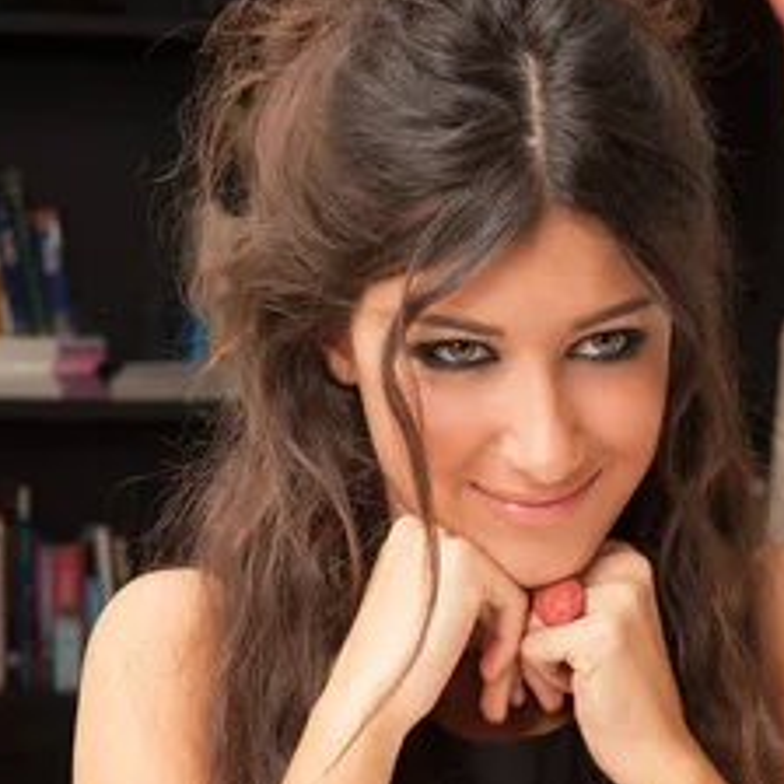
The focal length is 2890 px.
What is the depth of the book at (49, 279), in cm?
430.9
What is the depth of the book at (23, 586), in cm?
434.8
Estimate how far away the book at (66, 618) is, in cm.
433.2
